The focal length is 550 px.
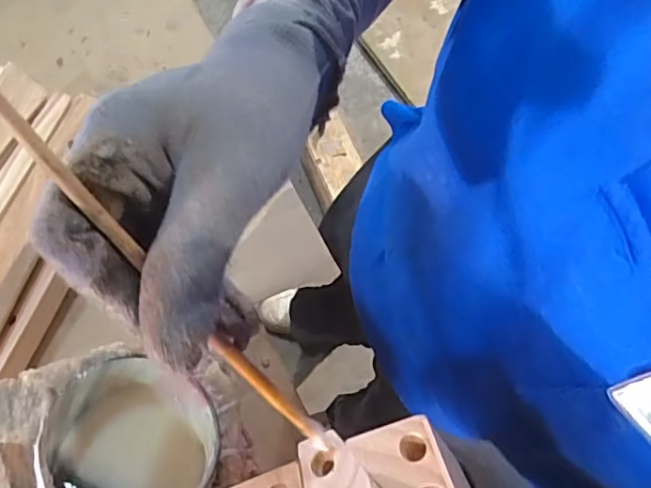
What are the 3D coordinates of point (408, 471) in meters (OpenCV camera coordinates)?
(0.027, 0.079, 0.214)

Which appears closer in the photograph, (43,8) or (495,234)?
(495,234)

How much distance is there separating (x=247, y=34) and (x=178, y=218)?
0.080 meters

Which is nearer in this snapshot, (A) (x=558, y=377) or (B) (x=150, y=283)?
(B) (x=150, y=283)

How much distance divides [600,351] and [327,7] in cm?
16.6

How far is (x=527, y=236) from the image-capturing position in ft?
0.779

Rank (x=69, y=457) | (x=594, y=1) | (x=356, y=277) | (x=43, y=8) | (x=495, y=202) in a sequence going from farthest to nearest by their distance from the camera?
(x=43, y=8)
(x=356, y=277)
(x=69, y=457)
(x=495, y=202)
(x=594, y=1)

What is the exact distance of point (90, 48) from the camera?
55.9cm

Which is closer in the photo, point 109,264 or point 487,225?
point 109,264

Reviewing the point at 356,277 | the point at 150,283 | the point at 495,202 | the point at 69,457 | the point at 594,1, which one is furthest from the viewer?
the point at 356,277

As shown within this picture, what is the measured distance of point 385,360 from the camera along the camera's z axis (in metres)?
0.411

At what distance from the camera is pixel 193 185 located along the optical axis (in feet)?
0.518

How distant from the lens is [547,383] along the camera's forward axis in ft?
0.827

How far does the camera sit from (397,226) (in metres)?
0.358

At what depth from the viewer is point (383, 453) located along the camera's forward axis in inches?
8.71

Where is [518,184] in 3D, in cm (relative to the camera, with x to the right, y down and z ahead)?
(7.4, -2.5, 23.2)

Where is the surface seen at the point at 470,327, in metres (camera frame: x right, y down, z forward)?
(0.067, 0.038, 0.287)

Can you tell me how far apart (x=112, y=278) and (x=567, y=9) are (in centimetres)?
18.3

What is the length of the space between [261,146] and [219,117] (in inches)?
0.63

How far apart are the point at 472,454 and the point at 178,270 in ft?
0.567

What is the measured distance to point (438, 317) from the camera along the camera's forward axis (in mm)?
311

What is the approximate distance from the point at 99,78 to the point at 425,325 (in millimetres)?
414

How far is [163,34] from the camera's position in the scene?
0.571 m
